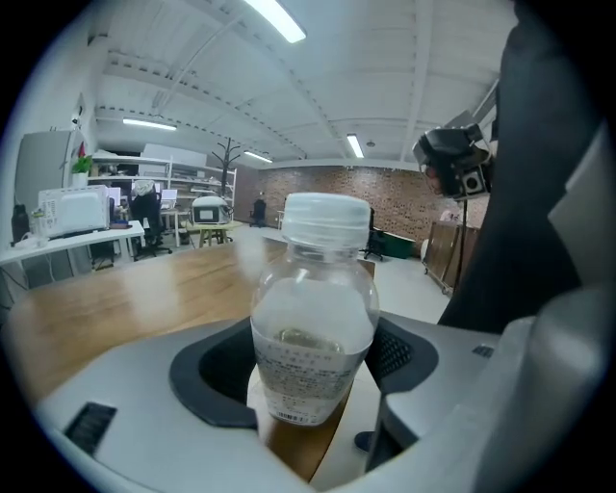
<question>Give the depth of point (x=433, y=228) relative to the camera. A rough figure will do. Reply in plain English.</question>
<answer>In camera coordinates, point (x=433, y=228) has a depth of 2.5 meters.</answer>
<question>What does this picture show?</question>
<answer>It shows a wide-angle view of a gripper around a clear labelled bottle in a large room with desks, shelves and a brick wall.</answer>
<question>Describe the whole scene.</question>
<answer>A gripper's dark-padded jaws are around a clear bottle with a printed label, next to a wooden table. Behind it is a large workshop or office room with desks, shelves, office chairs and a brick wall. Long fluorescent lights hang from the white ceiling, and a dark device with a lens is on the right.</answer>
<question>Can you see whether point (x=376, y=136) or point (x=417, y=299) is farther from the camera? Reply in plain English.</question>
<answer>For point (x=376, y=136) versus point (x=417, y=299), the deeper object is point (x=376, y=136).</answer>
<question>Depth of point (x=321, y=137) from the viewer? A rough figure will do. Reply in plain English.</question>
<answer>From the viewpoint of this photo, point (x=321, y=137) is 3.4 meters away.</answer>
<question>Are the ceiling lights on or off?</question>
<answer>They are on.</answer>
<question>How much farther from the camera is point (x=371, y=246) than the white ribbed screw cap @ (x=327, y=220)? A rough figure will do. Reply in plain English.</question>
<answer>Point (x=371, y=246) sits deeper in the scene than the white ribbed screw cap @ (x=327, y=220), by 3.4 meters.</answer>
